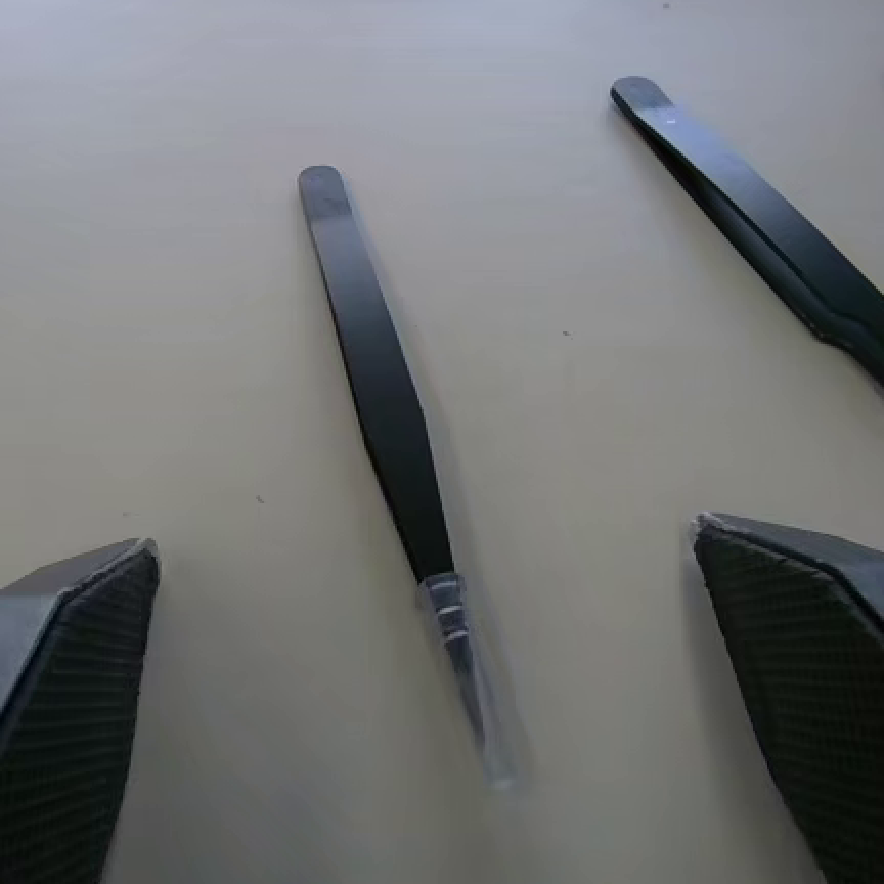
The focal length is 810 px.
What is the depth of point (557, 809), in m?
0.087
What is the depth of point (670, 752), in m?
0.092
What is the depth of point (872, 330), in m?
0.122
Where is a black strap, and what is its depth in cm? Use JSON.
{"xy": [823, 287], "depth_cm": 12.6}
